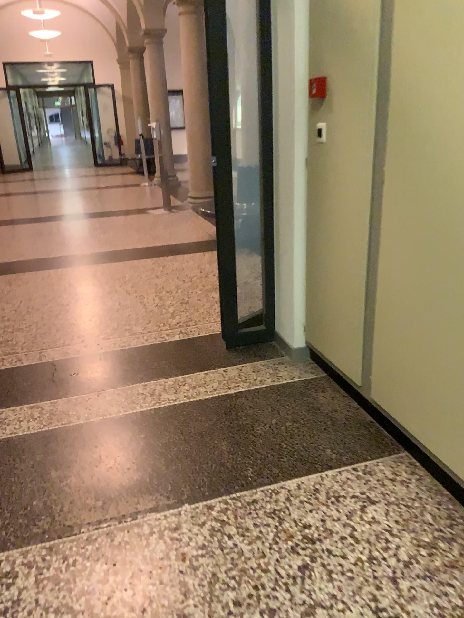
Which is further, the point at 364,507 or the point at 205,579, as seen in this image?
the point at 364,507

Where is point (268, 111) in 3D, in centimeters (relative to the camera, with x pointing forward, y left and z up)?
(281, -20, 105)

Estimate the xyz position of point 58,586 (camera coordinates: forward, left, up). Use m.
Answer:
(1.66, 0.56, -0.92)

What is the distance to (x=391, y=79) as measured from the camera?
1904 millimetres

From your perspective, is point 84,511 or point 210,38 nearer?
point 84,511

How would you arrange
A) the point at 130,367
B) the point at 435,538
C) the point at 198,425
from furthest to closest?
the point at 130,367 > the point at 198,425 > the point at 435,538

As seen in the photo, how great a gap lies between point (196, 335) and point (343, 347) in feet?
3.81

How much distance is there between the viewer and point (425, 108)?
1726 millimetres

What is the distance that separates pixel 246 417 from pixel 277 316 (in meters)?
0.91

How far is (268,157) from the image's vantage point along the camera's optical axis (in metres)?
2.93

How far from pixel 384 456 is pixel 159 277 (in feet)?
9.57

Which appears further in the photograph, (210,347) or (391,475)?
(210,347)

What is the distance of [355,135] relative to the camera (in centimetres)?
217

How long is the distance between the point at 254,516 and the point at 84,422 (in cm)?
104

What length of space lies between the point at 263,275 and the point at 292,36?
133 cm

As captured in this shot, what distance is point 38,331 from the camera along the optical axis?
11.9 ft

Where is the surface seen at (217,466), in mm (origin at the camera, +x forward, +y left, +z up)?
(2170, 57, -692)

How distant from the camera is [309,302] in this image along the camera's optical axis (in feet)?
9.59

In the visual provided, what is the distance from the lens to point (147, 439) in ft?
7.77

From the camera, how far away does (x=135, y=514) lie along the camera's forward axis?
1932 mm

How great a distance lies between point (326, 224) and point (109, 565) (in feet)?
5.82

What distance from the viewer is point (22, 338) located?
3529mm

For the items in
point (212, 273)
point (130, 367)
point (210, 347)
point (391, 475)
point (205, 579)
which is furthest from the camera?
point (212, 273)
